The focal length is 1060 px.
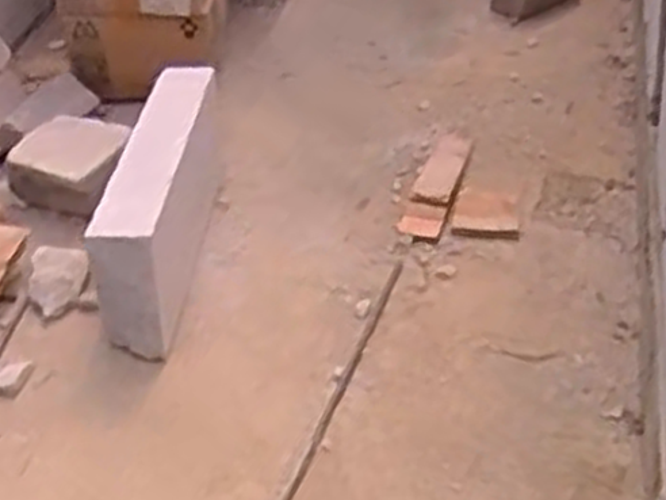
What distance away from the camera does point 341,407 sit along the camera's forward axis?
5.253ft

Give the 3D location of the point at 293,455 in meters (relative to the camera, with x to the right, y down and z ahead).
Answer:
(-0.058, 0.290, 1.542)

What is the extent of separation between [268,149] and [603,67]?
794mm

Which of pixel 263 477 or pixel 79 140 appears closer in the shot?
pixel 263 477

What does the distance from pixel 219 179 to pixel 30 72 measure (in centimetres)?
77.2

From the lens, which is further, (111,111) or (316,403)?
(111,111)

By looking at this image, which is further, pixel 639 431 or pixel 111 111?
pixel 111 111

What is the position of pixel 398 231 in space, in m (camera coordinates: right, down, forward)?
(0.118, -0.036, 1.943)

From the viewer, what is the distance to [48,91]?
2.24 meters

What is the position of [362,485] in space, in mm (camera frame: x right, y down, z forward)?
(38, 315, 1472)

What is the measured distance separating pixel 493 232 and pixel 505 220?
46mm

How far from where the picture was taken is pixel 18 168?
2.02 meters

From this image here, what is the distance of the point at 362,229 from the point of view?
2.00m

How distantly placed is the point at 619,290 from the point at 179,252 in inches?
29.82

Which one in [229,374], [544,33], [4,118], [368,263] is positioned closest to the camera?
[229,374]

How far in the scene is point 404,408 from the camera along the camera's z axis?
5.227 ft

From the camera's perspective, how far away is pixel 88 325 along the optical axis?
1.76 metres

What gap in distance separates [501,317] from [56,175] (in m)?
0.85

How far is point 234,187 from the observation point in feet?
6.73

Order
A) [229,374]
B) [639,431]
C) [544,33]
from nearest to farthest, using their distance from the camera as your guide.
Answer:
[639,431]
[229,374]
[544,33]

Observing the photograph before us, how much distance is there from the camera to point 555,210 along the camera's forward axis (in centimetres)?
205.1

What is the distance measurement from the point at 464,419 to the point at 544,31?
1.35 m

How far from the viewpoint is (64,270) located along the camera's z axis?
6.008 feet
